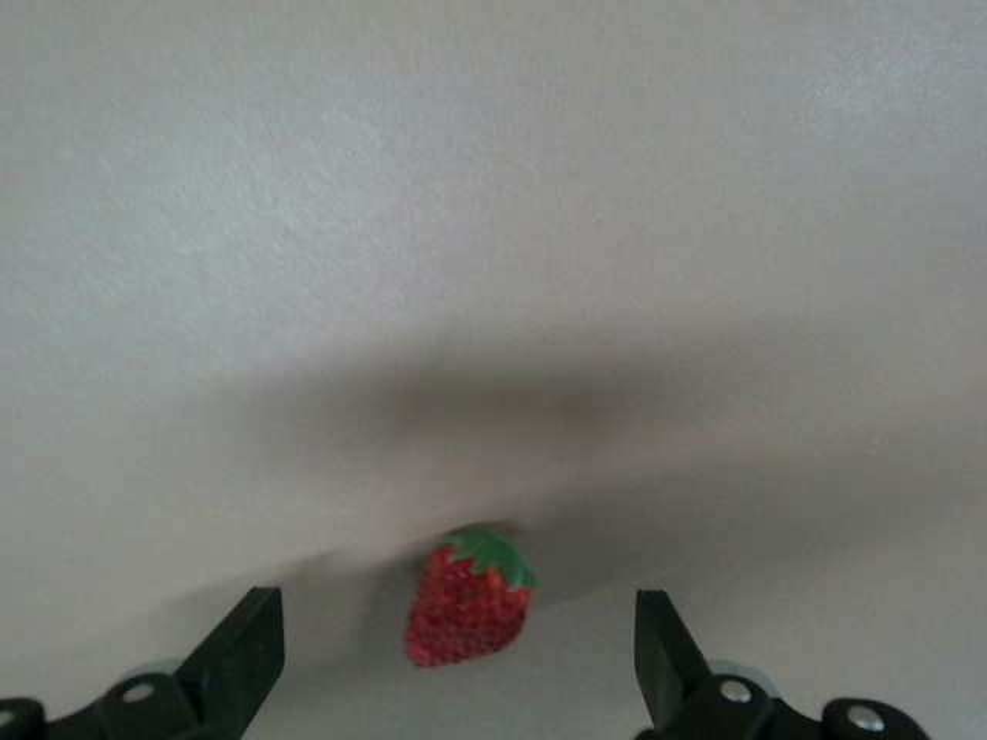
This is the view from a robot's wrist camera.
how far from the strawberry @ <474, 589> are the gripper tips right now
My estimate: 11 millimetres.

